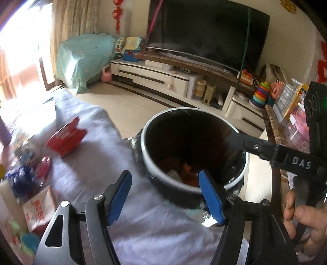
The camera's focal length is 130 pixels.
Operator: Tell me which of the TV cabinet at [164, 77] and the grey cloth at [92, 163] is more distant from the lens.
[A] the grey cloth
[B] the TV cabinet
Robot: B
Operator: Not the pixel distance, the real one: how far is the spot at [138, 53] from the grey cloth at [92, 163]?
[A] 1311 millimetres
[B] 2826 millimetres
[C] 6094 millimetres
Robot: A
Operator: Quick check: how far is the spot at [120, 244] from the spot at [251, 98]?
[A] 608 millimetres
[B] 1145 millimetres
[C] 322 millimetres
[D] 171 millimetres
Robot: B
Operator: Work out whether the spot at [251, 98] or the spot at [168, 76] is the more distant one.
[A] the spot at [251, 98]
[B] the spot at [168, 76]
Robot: B
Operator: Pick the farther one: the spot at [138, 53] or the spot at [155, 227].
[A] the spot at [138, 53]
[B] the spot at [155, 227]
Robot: A
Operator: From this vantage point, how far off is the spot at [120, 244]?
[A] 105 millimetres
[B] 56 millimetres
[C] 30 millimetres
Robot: A
